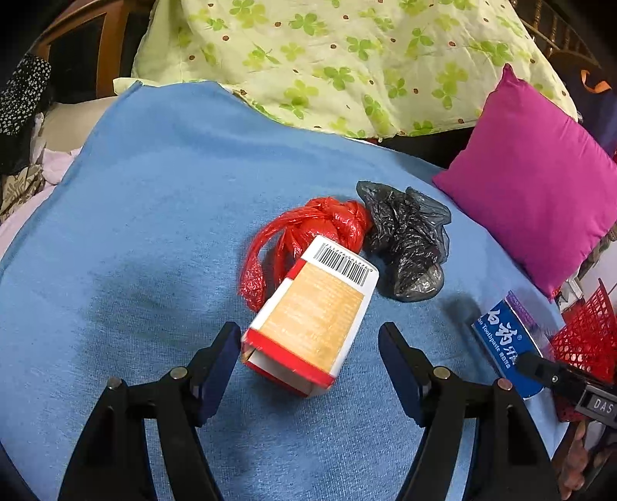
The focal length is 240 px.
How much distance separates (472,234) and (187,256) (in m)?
0.407

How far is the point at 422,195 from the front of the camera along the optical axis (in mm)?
203

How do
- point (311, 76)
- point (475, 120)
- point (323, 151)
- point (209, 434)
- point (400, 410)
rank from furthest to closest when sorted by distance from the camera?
point (311, 76)
point (475, 120)
point (323, 151)
point (400, 410)
point (209, 434)

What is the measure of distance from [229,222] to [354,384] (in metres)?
0.174

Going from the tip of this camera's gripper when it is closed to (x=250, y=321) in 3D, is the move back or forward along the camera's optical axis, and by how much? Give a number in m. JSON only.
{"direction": "forward", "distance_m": 0.027}

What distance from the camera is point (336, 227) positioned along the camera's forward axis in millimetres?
177

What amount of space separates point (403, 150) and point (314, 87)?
1.165ft

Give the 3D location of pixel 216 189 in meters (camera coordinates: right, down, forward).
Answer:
(-0.102, -0.084, 0.243)

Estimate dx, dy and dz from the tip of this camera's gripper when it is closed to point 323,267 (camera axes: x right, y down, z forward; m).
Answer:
(0.009, -0.033, 0.002)

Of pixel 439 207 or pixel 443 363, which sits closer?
pixel 443 363

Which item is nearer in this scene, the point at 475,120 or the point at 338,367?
the point at 338,367

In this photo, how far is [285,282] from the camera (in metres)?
0.122

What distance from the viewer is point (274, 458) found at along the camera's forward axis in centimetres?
10.0

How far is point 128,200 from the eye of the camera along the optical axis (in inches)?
7.87

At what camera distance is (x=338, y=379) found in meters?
0.142

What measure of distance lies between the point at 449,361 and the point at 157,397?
0.650ft

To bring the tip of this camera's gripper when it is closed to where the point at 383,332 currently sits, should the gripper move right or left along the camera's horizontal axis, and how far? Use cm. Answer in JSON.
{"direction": "right", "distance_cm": 3.6}

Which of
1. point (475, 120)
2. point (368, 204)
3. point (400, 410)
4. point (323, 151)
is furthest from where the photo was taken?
point (475, 120)

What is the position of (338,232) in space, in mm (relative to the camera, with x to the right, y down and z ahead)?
(23, -24, 176)

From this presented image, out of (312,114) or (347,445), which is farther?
(312,114)

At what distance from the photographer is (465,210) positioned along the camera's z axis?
15.72 inches

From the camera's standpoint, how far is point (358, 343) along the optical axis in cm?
16.1

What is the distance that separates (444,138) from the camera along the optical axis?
1.915 ft

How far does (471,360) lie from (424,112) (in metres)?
0.719

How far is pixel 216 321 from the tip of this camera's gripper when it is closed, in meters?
0.065

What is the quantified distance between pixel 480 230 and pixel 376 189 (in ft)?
0.955

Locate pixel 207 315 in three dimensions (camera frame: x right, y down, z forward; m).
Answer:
(-0.069, 0.035, 0.150)
